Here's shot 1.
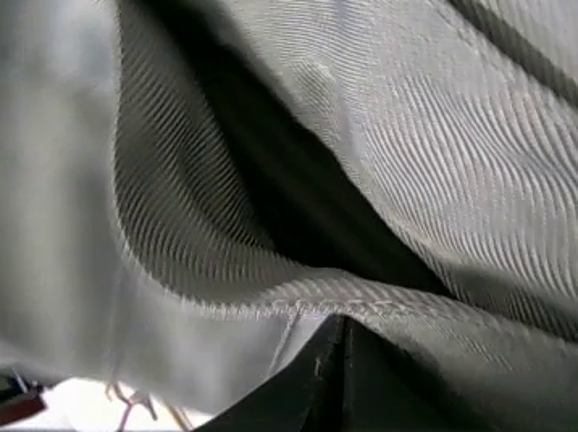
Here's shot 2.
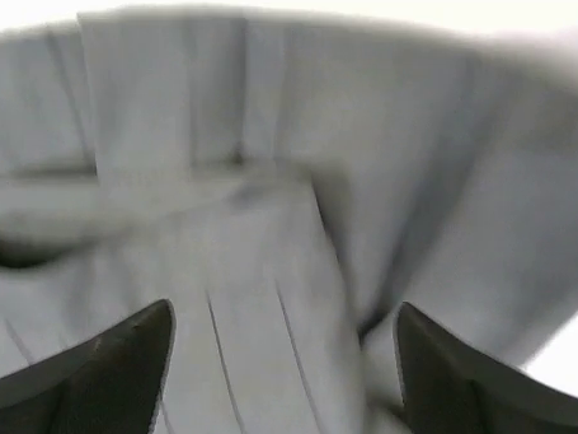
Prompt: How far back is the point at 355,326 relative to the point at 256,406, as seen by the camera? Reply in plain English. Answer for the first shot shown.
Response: Depth-wise, the point at 355,326 exceeds the point at 256,406 by 0.036 m.

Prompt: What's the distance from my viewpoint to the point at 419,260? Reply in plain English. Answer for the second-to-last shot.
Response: The range from the camera to the point at 419,260 is 0.128 m.

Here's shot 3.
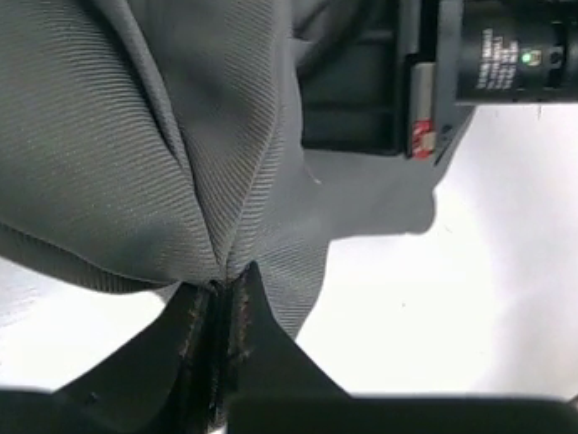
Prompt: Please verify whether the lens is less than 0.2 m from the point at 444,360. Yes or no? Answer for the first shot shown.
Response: yes

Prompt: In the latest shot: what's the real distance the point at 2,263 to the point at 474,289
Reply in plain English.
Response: The straight-line distance between the point at 2,263 and the point at 474,289 is 0.406 m.

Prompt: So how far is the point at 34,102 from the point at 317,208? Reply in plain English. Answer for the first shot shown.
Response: distance from the point at 34,102 to the point at 317,208 is roughly 0.114 m

